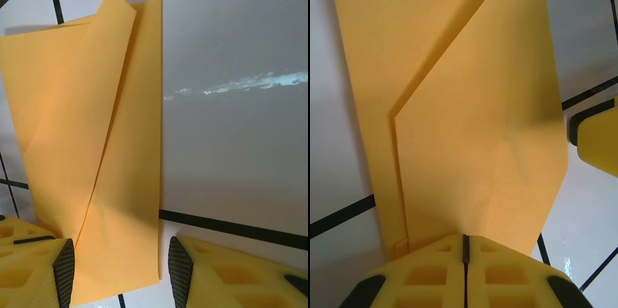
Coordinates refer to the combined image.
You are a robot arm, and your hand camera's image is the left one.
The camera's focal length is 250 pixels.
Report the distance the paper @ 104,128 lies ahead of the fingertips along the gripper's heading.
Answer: Roughly 2.4 cm ahead of the tips.
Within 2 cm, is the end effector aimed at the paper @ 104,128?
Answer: No.
